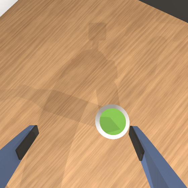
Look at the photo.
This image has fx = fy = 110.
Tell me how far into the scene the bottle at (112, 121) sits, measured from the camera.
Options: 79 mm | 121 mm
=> 121 mm
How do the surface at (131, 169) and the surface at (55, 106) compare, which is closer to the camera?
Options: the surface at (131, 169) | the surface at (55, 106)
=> the surface at (131, 169)
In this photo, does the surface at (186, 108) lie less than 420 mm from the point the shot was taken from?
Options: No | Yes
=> Yes
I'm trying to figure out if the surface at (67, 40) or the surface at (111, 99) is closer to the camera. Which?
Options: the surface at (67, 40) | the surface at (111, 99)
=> the surface at (111, 99)
